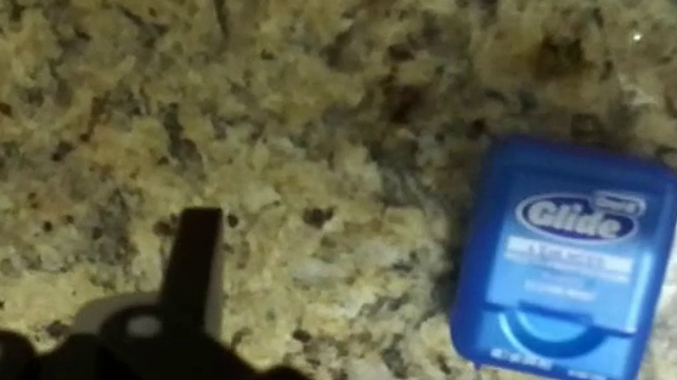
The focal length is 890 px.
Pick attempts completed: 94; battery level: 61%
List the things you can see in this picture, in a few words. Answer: Dental floss container, speckled stone counter, dark gripper
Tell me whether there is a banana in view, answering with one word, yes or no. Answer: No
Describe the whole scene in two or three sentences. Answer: A blue Glide dental floss container lies on a speckled tan and brown stone countertop, toward the right side of the view. A dark gripper pokes in from the lower left. The picture is somewhat blurry and dim.
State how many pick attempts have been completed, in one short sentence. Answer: 94 pick attempts have been completed.
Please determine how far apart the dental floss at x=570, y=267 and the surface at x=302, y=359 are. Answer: 7.2 cm
